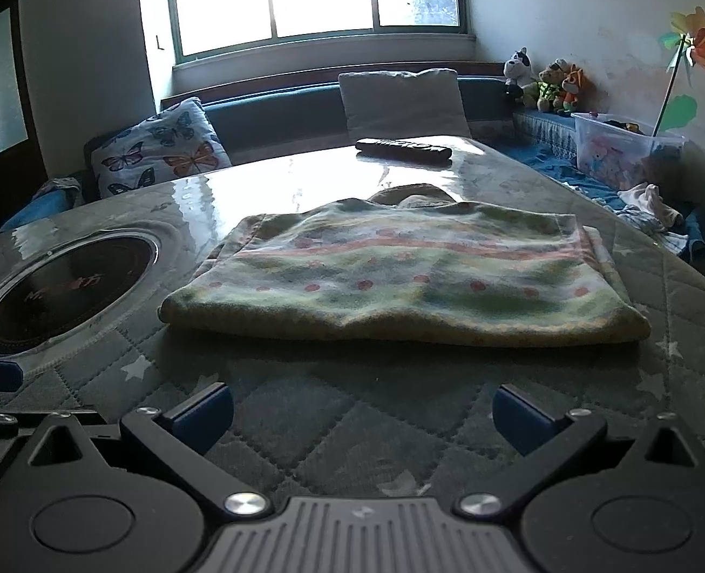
**Question:** Locate the remote control and estimate the distance from the camera (inches).
**Answer:** column 404, row 148, 23.0 in

**Question:** Camera distance of the point at column 137, row 33?
**Answer:** 61.2 in.

